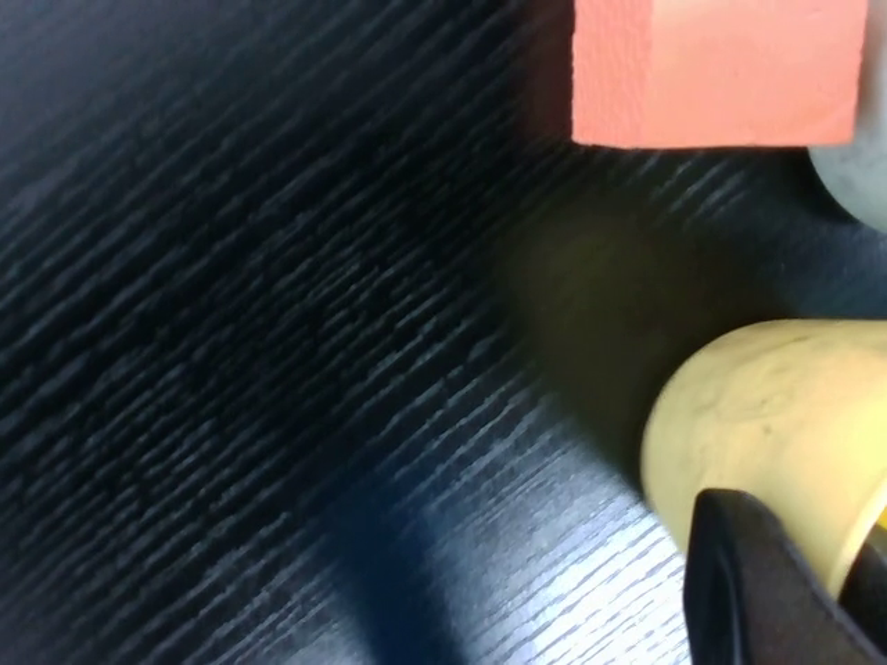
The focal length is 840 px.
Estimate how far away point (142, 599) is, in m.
0.17
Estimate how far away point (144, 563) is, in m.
0.17
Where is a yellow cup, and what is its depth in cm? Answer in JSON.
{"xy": [756, 416], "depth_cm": 13.0}
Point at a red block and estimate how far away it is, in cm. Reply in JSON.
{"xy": [714, 68], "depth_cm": 12.9}
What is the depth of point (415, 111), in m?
0.16
